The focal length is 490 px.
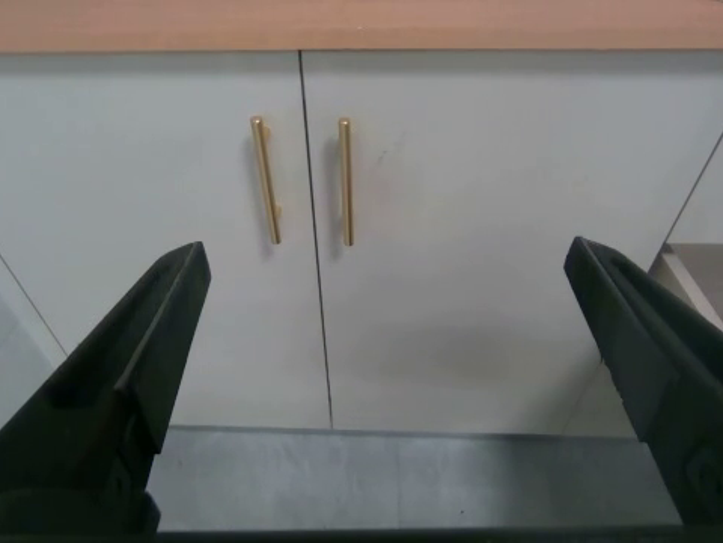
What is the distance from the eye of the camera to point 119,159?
1.589ft

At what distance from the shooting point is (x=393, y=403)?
78.3cm

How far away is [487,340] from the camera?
678 mm

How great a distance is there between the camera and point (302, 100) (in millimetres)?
443

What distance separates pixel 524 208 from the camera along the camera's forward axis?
52.7 cm

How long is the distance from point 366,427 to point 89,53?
25.92 inches

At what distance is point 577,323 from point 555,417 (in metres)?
0.232

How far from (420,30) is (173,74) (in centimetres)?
21.5

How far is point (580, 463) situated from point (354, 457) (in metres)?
0.415

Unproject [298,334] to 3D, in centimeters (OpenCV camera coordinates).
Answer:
(-8.5, 8.5, 66.7)

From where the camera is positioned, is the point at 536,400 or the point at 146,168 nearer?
the point at 146,168

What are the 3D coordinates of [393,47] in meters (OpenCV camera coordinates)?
(0.026, -0.184, 0.407)

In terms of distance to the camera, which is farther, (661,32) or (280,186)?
(280,186)

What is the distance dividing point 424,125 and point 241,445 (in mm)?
700

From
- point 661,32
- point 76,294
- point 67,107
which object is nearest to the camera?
point 661,32

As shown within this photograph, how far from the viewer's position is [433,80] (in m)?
0.431

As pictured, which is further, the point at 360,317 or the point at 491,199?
the point at 360,317

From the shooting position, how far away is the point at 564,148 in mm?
478

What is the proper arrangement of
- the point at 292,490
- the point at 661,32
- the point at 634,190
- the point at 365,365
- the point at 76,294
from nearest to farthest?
the point at 661,32, the point at 634,190, the point at 76,294, the point at 365,365, the point at 292,490

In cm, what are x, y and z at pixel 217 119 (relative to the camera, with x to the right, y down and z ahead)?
(-13.4, -14.0, 45.6)

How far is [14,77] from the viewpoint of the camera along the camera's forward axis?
429mm

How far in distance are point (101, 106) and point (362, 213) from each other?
0.882ft

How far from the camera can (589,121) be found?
45.8cm
